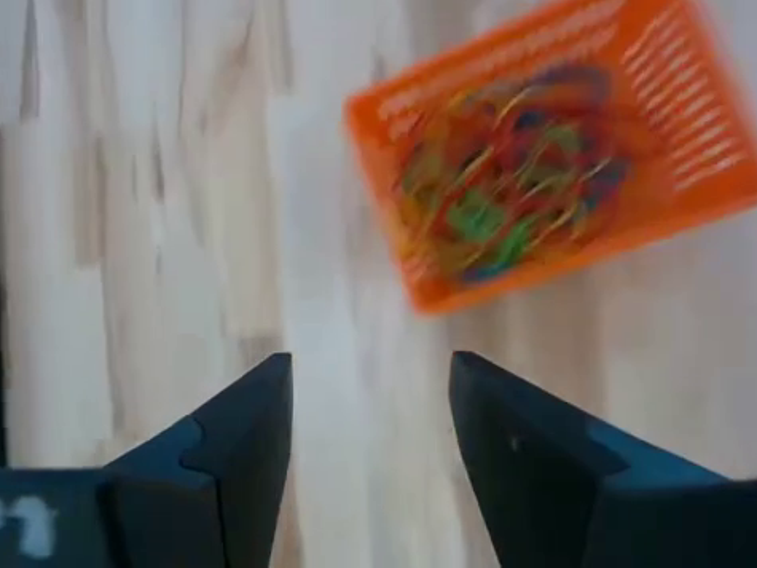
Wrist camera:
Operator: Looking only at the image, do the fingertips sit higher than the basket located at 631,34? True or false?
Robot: False.
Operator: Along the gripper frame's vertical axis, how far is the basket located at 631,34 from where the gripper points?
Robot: 0.086 metres up.
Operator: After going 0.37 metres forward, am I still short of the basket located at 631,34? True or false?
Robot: False.
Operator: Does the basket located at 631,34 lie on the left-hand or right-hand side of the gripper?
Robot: Right.
